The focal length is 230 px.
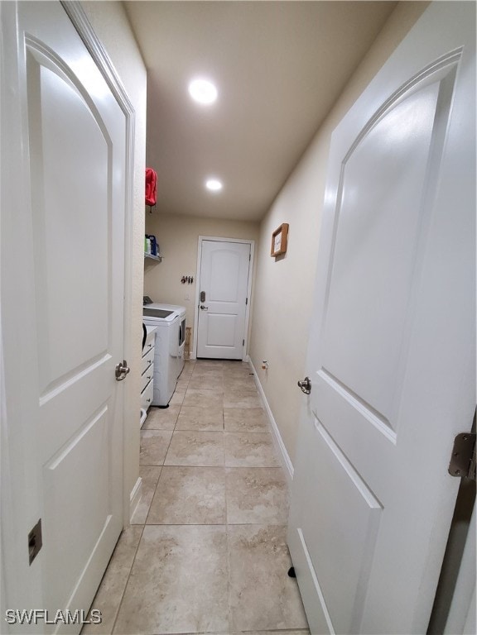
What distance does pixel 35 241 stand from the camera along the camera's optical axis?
542 mm

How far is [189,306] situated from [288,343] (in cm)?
248

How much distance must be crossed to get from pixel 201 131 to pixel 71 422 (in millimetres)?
1866

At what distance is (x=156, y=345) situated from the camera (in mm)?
2363

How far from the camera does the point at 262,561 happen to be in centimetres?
113

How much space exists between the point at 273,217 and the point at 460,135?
8.09 feet

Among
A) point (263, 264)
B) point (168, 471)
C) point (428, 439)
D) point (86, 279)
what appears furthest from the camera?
point (263, 264)

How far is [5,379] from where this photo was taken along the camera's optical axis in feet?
1.34

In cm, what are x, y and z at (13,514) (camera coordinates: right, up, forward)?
(-40, -35, 42)

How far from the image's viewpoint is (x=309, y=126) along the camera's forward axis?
1.48 meters

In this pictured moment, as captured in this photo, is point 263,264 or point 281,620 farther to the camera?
point 263,264

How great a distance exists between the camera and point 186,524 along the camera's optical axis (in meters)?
1.28

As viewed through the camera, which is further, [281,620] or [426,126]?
[281,620]

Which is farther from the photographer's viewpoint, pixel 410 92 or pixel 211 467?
pixel 211 467

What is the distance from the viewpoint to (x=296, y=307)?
1.70 metres

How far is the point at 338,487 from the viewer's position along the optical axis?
754 millimetres

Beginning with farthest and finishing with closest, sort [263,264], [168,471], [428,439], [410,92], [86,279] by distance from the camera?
[263,264] > [168,471] > [86,279] > [410,92] > [428,439]

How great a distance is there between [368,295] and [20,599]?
103 centimetres

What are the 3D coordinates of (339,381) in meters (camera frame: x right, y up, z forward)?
(0.35, -0.22, 0.80)

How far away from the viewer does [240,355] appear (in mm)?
4160

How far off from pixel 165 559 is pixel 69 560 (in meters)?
0.54

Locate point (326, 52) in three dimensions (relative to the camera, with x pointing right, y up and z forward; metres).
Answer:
(0.38, 1.15, 1.01)

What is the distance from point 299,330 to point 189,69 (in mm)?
1543
